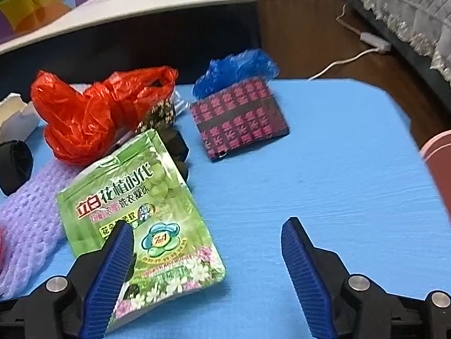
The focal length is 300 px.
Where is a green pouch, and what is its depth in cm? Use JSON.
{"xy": [138, 203], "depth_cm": 20.4}
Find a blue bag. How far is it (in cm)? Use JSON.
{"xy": [235, 69], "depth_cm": 25.6}
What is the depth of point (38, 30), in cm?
36.1
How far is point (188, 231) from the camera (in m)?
0.176
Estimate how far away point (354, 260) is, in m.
0.164
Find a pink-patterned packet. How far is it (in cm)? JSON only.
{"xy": [237, 118], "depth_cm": 25.2}
